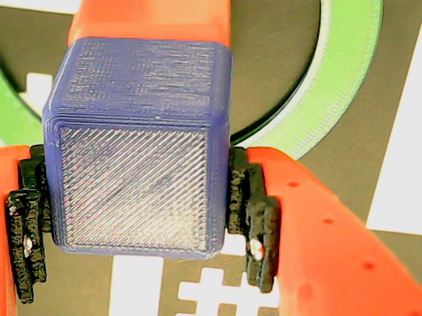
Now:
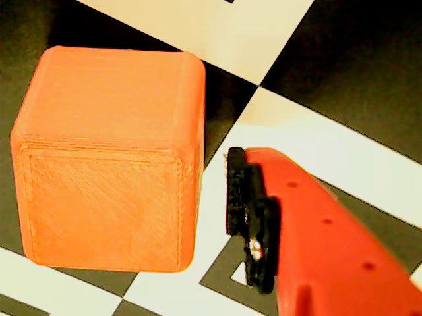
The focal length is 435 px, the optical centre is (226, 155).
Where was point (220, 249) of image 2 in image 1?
out of view
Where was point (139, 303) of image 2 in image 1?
out of view
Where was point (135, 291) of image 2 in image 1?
out of view
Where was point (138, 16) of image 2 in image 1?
out of view
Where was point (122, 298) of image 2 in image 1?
out of view
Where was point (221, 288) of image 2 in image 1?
out of view
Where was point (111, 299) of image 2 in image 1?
out of view
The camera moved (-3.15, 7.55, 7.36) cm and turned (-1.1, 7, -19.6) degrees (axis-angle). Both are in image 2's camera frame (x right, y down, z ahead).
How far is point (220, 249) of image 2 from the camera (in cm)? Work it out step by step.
In image 1: out of view, so can't triangulate
Depth ~ 7.0 cm
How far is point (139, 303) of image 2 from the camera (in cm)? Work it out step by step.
In image 1: out of view, so can't triangulate
Depth ~ 7.6 cm
